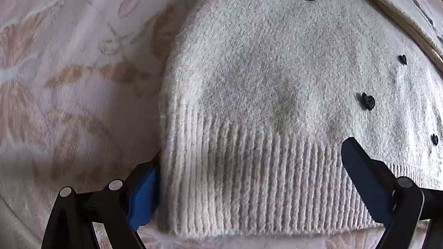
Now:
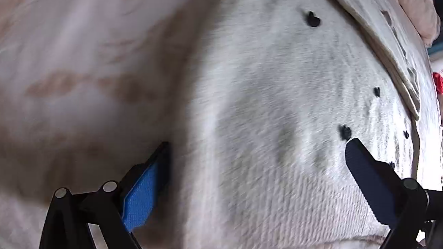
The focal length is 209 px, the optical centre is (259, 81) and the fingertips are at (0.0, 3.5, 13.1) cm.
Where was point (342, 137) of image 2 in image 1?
[363, 107]
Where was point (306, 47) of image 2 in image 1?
[305, 19]
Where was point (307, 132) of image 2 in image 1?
[313, 99]
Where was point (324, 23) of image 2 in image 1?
out of view
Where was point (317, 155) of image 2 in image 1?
[331, 125]
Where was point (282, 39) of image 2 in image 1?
[274, 14]
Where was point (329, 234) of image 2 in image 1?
[358, 219]
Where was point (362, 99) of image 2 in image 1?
[385, 67]
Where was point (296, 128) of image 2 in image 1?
[299, 95]
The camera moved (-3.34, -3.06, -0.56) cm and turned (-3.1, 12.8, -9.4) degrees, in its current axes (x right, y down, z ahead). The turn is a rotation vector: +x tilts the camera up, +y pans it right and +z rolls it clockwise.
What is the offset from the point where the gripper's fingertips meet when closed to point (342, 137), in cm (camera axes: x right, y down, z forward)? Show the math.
Match in image 1: (363, 107)
Lens distortion: large, but it has little effect on this depth
Without the rotation = (363, 107) rotated by (3.1, -12.8, 9.4) degrees = (305, 106)
Parallax in x = 305 − 342 = -37 px
Pixels from centre = 305 − 259 = 46 px
Depth = (focal length × move right − pixels from centre × move ahead) ÷ parallax = (209 × (-3.34) − 46 × (-0.56)) ÷ (-37) = (-698.06 − (-25.76)) ÷ (-37) = -672.3 ÷ (-37) = 18.2 cm
Right of the camera ≈ 7.9 cm
Down from the camera ≈ 5.3 cm
From the fingertips = (right, down, depth) − fingertips = (7.9, 5.3, 18.2) − (0.0, 3.5, 13.1) = (7.9, 1.8, 5.1) cm
Between the fingers? no
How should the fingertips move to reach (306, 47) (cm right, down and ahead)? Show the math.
Match in image 1: (305, 19)
Lens distortion: small
Without the rotation = (305, 19) rotated by (3.1, -12.8, 9.4) degrees = (268, 13)
Parallax in x = 268 − 306 = -38 px
Pixels from centre = 268 − 259 = 9 px
Depth = (focal length × move right − pixels from centre × move ahead) ÷ parallax = (209 × (-3.34) − 9 × (-0.56)) ÷ (-38) = (-698.06 − (-5.04)) ÷ (-38) = -693.02 ÷ (-38) = 18.2 cm
Right of the camera ≈ 4.2 cm
Down from the camera ≈ -3.1 cm
From the fingertips = (right, down, depth) − fingertips = (4.2, -3.1, 18.2) − (0.0, 3.5, 13.1) = (4.2, -6.6, 5.1) cm
Between the fingers? no
